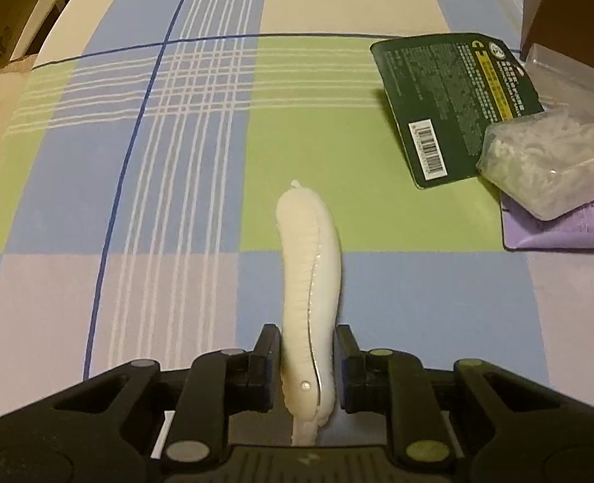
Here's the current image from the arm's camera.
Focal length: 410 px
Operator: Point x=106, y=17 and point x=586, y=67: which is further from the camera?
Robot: Point x=106, y=17 is further.
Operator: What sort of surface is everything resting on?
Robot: Everything is on a checked cloth in blue, green and pale tones with white and dark blue lines.
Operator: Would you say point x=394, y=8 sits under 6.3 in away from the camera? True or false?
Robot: false
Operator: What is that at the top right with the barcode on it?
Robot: It's a dark green packet or card with small printed text and a yellow strip.
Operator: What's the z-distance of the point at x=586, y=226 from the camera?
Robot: The depth is 6.9 in.
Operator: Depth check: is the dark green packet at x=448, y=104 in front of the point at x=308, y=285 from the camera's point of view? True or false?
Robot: false
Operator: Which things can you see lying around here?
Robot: A long white object, a dark green packet, a clear plastic container and something purple.
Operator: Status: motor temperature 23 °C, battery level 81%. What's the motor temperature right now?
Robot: The motor temperature is 23 °C.
